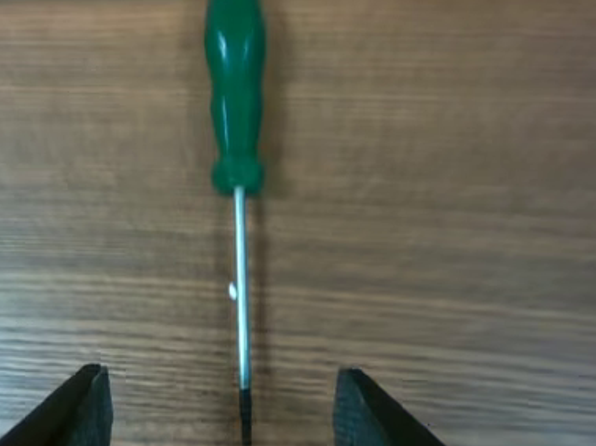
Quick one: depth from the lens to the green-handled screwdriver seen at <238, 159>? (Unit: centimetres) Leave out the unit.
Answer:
14.3
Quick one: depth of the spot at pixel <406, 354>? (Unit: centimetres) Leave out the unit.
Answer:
14.0
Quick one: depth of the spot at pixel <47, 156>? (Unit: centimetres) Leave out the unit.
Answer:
15.0
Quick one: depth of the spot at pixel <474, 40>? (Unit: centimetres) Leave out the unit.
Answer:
17.8
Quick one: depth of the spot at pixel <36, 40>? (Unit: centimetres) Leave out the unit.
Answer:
16.5
